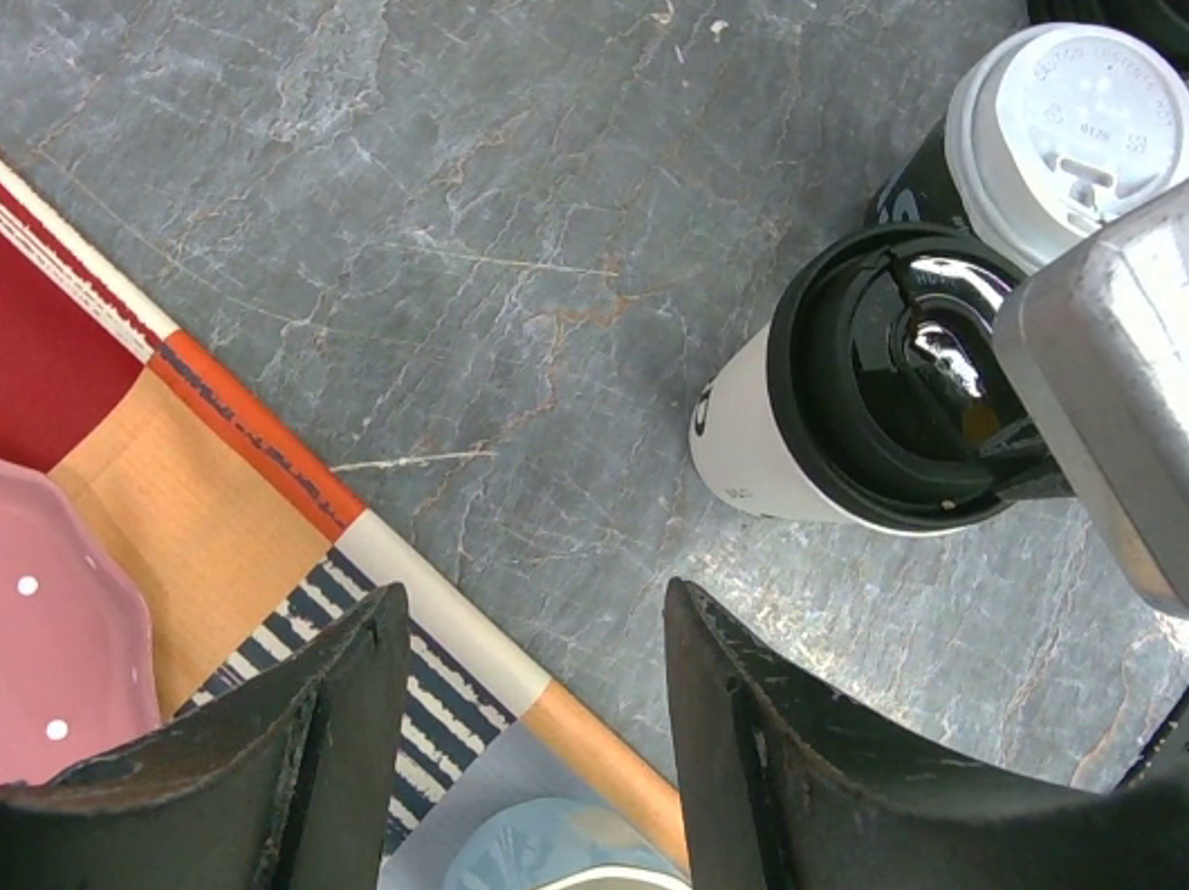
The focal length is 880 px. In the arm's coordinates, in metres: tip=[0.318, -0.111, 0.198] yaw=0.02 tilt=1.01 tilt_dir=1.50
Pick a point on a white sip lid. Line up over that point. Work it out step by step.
White sip lid: at (1073, 124)
Spot straight below the gripper: (477, 602)
Offset right in the image ≈ 0.188 m
Offset up in the image ≈ 0.151 m
Image right, in the arm's axes = (cos(yaw), sin(yaw)) = (cos(0.02), sin(0.02)) = (1.000, 0.020)
Image up, in the arm's axes = (-sin(yaw), cos(yaw)) = (-0.020, 1.000)
Move = offset right × image right + offset up × image up = 0.188 × (1.000, 0.020) + 0.151 × (-0.020, 1.000) = (0.185, 0.155) m
Goal = tip + move = (0.318, -0.111) + (0.185, 0.155) = (0.503, 0.044) m
Distance to move = √(0.185² + 0.155²) = 0.241 m
Lined up to begin with (within 0.02 m)? 0.241 ≥ 0.02, so no
